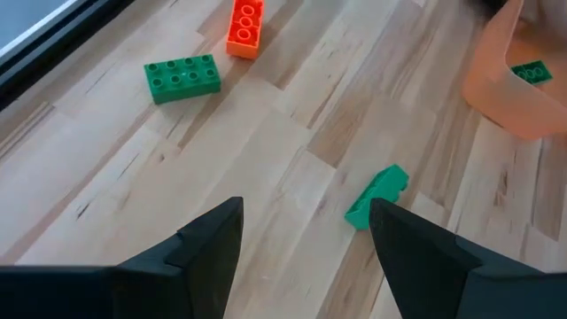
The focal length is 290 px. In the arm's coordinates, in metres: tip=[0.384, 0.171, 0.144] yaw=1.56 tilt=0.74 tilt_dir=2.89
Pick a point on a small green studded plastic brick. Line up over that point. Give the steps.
Small green studded plastic brick: at (534, 73)
Going straight down, the gripper lands at: (260, 246)
Gap right in the image ≈ 0.357 m
Gap up in the image ≈ 0.222 m
Image right, in the arm's axes = (cos(yaw), sin(yaw)) = (cos(1.56), sin(1.56)) = (0.011, 1.000)
Image up, in the arm's axes = (-sin(yaw), cos(yaw)) = (-1.000, 0.011)
Move = gap right × image right + gap up × image up = 0.357 × (0.011, 1.000) + 0.222 × (-1.000, 0.011) = (-0.218, 0.359) m
Target = tip + move = (0.384, 0.171) + (-0.218, 0.359) = (0.166, 0.530) m
Distance to move = √((-0.218)² + 0.359²) = 0.420 m
Lined up before the move (within 0.02 m)? 0.420 ≥ 0.02, so no
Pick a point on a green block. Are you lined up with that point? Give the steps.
Green block: at (183, 78)
Going straight down, the gripper lands at: (260, 246)
Gap right in the image ≈ -0.080 m
Gap up in the image ≈ 0.149 m
Image right, in the arm's axes = (cos(yaw), sin(yaw)) = (cos(1.56), sin(1.56)) = (0.011, 1.000)
Image up, in the arm's axes = (-sin(yaw), cos(yaw)) = (-1.000, 0.011)
Move = gap right × image right + gap up × image up = -0.080 × (0.011, 1.000) + 0.149 × (-1.000, 0.011) = (-0.150, -0.078) m
Target = tip + move = (0.384, 0.171) + (-0.150, -0.078) = (0.234, 0.093) m
Distance to move = √((-0.150)² + (-0.078)²) = 0.169 m
Lined up (within 0.02 m)? 0.169 ≥ 0.02, so no
